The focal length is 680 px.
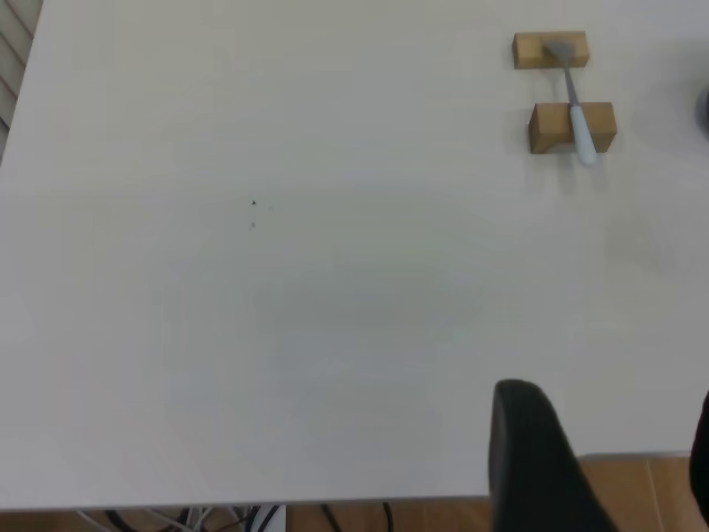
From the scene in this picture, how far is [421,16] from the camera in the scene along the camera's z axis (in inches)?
24.80

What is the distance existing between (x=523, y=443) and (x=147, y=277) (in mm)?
467

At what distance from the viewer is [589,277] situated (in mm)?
513

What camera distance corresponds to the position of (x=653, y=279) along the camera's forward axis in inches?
20.08

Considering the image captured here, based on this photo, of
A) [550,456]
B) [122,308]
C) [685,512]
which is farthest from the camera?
[685,512]

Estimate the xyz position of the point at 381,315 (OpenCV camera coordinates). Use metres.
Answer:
(0.015, 0.031, 0.506)

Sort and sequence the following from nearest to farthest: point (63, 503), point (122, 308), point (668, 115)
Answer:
point (63, 503)
point (122, 308)
point (668, 115)

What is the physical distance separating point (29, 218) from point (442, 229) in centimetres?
33.2

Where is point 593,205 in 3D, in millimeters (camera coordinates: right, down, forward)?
(183, -54, 539)

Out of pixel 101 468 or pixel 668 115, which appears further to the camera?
pixel 668 115

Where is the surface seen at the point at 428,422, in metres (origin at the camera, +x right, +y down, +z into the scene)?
(0.046, 0.103, 0.471)

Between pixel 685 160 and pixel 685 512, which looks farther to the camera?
pixel 685 512

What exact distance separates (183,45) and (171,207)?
0.17m

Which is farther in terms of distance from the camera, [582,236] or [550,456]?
[582,236]

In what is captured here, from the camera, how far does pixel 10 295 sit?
524mm

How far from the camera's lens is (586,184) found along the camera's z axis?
1.795 ft

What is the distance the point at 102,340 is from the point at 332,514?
0.92 m

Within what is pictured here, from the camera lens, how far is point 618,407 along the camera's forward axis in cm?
47.1

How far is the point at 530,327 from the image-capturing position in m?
0.50

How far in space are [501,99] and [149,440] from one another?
394mm

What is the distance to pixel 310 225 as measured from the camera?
21.29 inches

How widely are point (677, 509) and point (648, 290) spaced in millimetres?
1032

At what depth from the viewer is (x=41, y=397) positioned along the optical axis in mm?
489
